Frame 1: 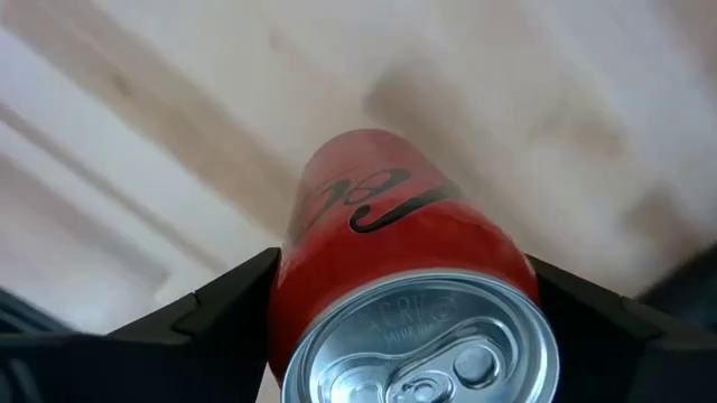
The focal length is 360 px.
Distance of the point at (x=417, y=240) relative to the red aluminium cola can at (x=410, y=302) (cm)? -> 1.1 centimetres
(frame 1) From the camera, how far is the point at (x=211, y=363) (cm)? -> 6.6 centimetres.
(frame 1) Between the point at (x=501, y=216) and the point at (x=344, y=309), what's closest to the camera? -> The point at (x=344, y=309) is in front.
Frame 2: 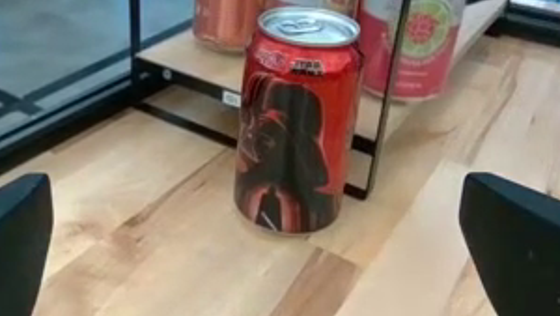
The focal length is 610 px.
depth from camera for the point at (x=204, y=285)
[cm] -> It's roughly 31.1 centimetres from the lens.
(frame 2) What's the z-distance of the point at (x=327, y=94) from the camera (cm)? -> Its depth is about 31.0 centimetres.
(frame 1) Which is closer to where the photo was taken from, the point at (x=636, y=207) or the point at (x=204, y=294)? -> The point at (x=204, y=294).
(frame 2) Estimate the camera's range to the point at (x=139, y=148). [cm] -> I'd say 41.3 centimetres.
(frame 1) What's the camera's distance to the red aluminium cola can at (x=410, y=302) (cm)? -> Depth: 6.7 centimetres.
